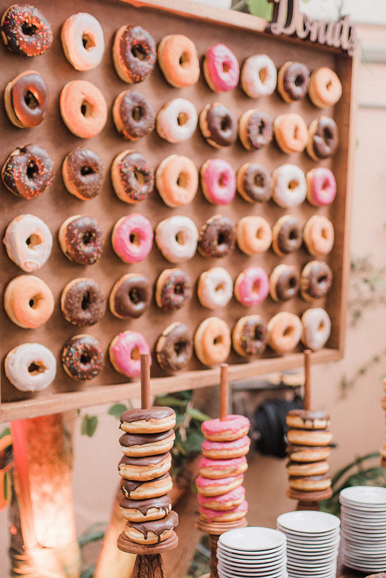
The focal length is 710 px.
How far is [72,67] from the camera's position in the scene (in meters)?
1.86

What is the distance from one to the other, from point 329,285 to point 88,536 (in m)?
1.65

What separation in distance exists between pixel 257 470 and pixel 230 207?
1.88 meters

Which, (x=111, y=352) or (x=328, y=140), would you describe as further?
(x=328, y=140)

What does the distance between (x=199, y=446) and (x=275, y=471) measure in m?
1.22

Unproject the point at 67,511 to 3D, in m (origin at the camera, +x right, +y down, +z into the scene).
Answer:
(-0.43, 0.76, 2.40)

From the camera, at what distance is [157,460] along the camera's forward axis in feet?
4.86

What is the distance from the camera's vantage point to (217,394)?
2.71 m

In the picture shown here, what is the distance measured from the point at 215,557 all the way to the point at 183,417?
0.90 meters

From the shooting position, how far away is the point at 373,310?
4011 mm

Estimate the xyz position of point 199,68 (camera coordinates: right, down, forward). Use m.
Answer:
(0.02, -0.63, 2.12)

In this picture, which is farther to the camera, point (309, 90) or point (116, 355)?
point (309, 90)

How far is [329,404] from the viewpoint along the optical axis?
3.91 metres

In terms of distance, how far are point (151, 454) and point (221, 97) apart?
118cm

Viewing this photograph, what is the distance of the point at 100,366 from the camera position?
1.92 metres

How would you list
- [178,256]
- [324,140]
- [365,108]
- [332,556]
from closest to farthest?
[332,556], [178,256], [324,140], [365,108]

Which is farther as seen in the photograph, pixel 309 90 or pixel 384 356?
pixel 384 356

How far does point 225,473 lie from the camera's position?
1751 millimetres

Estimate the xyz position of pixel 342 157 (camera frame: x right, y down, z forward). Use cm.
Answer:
(52, -46, 250)

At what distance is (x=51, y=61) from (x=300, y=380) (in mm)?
2174

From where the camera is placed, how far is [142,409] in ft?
4.95

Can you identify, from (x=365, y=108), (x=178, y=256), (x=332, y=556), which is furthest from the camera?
(x=365, y=108)

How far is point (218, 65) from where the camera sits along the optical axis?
2121 mm
